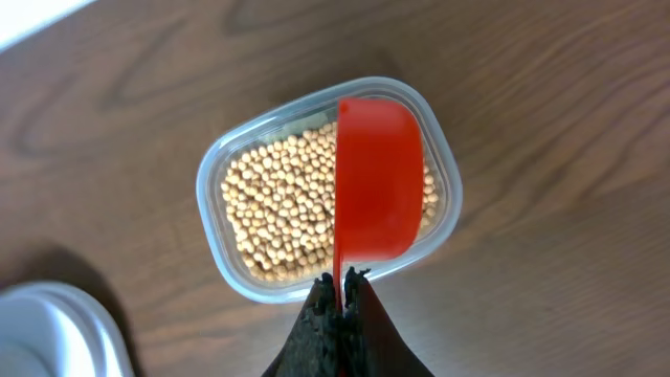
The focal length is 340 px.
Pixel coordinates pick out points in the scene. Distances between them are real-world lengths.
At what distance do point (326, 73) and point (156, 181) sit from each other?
0.591 feet

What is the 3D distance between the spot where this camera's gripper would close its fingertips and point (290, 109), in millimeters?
151

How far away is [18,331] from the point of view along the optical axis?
0.267 meters

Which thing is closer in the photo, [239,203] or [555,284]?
[239,203]

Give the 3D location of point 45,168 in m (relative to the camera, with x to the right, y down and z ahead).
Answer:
(-0.276, -0.018, 0.324)

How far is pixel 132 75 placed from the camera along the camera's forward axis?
1.051 ft

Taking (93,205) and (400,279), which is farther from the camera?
(93,205)

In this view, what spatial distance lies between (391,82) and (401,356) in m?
0.181

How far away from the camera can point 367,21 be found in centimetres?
29.4

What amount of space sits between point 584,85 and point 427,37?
12.8cm

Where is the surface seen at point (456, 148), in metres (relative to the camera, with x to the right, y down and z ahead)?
(0.101, -0.031, 0.273)

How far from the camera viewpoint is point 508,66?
27.4 centimetres

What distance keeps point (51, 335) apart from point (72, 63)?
25.0 cm

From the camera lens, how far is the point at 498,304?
0.844 feet

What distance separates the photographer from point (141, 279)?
0.299 m

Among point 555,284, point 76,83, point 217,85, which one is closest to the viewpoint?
point 555,284

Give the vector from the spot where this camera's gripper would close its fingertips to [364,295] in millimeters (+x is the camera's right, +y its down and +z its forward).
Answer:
(8, -9, -14)

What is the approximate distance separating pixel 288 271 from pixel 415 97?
0.450 ft

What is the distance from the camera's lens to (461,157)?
27.2 centimetres

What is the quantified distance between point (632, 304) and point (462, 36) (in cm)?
24.1

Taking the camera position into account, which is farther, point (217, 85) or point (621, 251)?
point (217, 85)

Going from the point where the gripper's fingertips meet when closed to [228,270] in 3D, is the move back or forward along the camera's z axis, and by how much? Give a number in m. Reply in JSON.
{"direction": "forward", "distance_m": 0.119}

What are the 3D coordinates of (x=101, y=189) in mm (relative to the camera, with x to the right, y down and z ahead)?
(-215, 2, 313)

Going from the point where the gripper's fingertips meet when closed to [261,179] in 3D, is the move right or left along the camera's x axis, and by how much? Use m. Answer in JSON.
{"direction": "left", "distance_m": 0.049}

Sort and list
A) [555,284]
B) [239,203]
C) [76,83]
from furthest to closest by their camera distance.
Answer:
[76,83], [555,284], [239,203]

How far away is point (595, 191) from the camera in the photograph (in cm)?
25.5

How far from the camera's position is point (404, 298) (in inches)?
10.52
